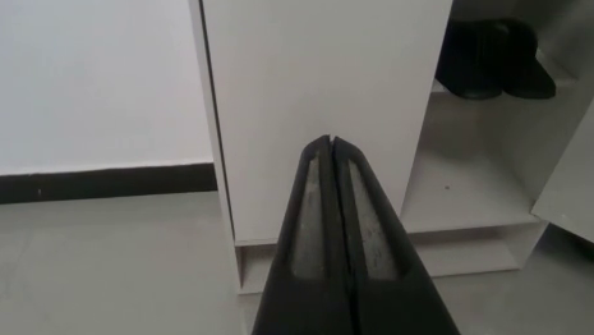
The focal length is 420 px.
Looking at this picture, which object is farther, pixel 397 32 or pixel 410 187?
pixel 410 187

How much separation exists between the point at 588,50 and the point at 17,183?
89.3cm

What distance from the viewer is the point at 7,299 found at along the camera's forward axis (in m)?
0.645

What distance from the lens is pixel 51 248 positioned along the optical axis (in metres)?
0.708

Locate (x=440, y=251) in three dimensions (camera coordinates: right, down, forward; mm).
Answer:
(236, 137, 688)

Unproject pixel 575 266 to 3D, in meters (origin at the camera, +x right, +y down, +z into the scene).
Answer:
(0.471, 0.167, 0.702)

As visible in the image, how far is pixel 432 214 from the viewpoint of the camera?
612 millimetres

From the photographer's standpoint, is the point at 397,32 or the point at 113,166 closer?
the point at 397,32

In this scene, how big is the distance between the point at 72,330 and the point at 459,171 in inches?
24.99

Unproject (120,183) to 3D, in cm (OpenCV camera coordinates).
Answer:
(-32.1, 2.9, 76.6)

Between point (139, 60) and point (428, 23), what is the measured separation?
0.436 meters

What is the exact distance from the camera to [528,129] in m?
0.618

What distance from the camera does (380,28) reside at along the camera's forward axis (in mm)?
374

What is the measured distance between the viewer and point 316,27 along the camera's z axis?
36.4 centimetres

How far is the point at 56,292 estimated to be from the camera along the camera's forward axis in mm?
653

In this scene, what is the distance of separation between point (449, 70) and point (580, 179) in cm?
22.1

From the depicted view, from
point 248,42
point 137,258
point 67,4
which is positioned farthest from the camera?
point 137,258

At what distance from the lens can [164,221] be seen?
746mm

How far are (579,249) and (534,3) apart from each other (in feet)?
1.393

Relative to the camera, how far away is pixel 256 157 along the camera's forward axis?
451 mm

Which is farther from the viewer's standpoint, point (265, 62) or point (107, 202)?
point (107, 202)

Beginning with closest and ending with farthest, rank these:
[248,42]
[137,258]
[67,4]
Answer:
[248,42]
[67,4]
[137,258]

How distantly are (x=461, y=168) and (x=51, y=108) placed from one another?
662mm
